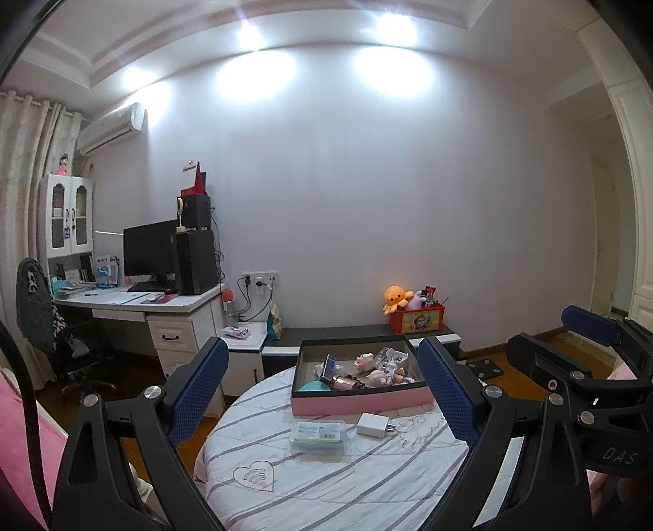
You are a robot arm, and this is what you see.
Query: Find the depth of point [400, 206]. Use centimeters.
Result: ~152.5 centimeters
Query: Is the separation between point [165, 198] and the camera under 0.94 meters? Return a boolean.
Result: false
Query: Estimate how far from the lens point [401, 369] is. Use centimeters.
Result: ~47.2 centimeters
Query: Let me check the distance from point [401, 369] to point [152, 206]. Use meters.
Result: ~1.905 meters
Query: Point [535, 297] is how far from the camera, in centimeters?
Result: ~160.6 centimeters
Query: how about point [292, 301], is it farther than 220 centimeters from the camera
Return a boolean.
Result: false
